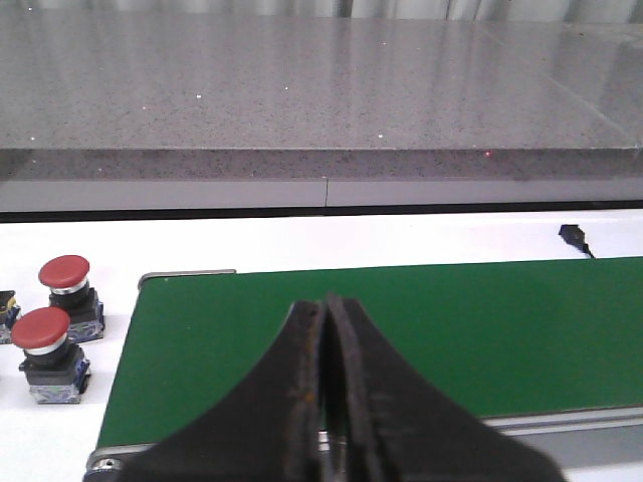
Is the red button at x=63, y=271 leftward or rightward of the gripper? Use a full sentence. To center on the red button at x=63, y=271, the arm must translate left.
What's the z-distance of the red button at x=63, y=271 from the camera? Use a full sentence. From the lens, the red button at x=63, y=271 is about 40.7 centimetres away.
